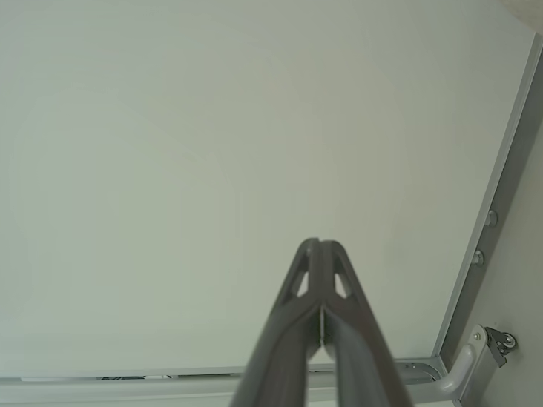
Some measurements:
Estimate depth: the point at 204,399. 77.6 cm.
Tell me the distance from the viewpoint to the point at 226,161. 65.3 cm.
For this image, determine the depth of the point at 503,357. 64.3 cm.
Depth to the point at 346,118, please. 61.7 cm.
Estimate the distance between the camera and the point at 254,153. 64.8 cm.
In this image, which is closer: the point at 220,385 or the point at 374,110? The point at 374,110.
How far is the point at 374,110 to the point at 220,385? 69.5 cm.
